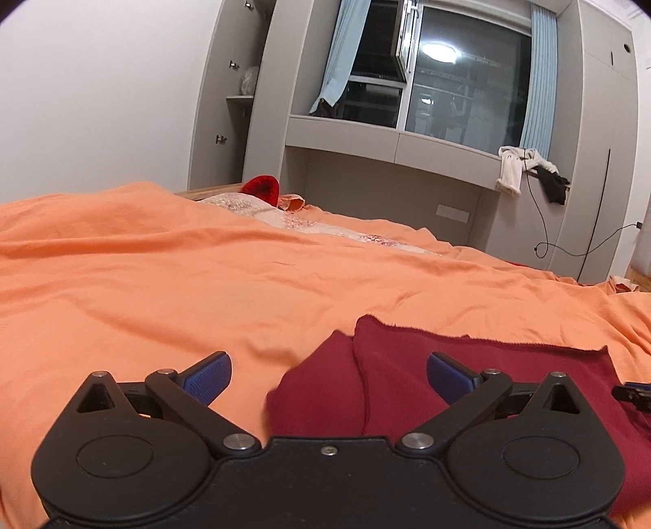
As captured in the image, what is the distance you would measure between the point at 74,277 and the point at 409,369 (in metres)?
0.405

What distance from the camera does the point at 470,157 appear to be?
1.532 m

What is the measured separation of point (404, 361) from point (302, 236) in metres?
0.370

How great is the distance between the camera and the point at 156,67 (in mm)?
1126

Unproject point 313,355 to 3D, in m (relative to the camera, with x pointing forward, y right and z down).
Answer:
(0.258, -0.018, 0.060)

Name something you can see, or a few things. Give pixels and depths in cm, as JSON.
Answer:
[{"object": "orange bed cover", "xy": [163, 293], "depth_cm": 31.1}]

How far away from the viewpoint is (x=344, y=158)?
2164 millimetres

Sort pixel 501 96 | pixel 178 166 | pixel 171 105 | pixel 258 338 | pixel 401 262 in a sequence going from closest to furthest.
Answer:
pixel 258 338, pixel 401 262, pixel 171 105, pixel 178 166, pixel 501 96

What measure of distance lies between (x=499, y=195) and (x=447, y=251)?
79.8 centimetres

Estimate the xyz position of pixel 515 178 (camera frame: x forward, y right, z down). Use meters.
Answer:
(1.438, 1.021, -0.602)

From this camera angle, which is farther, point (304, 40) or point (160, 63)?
point (304, 40)

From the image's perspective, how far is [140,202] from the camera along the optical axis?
47.7 centimetres

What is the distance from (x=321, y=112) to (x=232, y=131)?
2.242ft

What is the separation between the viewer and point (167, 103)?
1.332 metres

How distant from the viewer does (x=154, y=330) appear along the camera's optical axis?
0.246 metres

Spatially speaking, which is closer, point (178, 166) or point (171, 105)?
point (171, 105)

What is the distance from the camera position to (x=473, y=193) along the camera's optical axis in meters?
2.047

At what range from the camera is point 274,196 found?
1.229 meters
